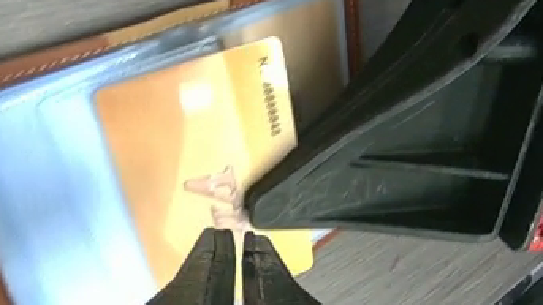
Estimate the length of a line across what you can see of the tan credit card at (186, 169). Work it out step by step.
Actual size ≈ 5.4 cm
Opposite edges: (124, 189), (295, 136)
Size in pixels = √((295 − 124)² + (189 − 136)²) = 179 px
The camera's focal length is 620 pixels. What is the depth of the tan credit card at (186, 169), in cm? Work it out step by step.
Distance from the camera = focal length × actual size ÷ size in pixels = 620 × 5.4 ÷ 179 = 18.7 cm
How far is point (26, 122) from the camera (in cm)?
15.6
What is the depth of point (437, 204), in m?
0.20
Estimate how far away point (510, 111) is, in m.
0.18
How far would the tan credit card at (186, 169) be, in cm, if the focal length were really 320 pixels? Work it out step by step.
Distance from the camera = focal length × actual size ÷ size in pixels = 320 × 5.4 ÷ 179 = 9.7 cm
